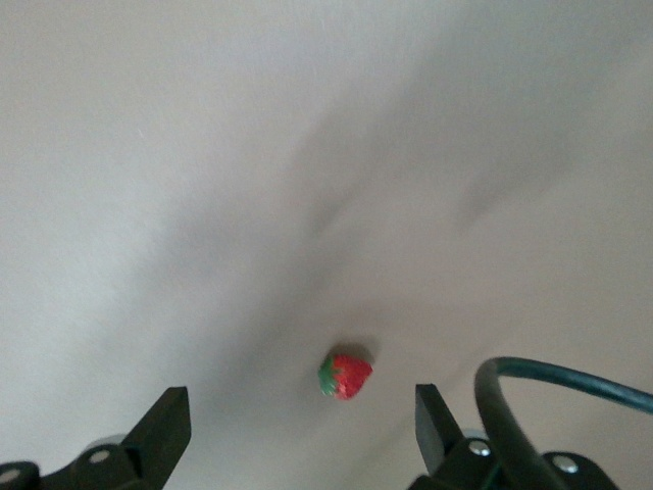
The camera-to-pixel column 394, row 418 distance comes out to 0.317 m.
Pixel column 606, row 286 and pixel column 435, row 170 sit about 0.156 m from each other.
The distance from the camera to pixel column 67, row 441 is 0.314 m.
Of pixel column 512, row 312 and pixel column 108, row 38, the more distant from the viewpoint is pixel column 512, row 312.
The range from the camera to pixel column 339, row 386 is 0.276 m.
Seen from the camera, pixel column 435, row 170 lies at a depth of 0.245 m.
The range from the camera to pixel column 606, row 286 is 0.279 m.
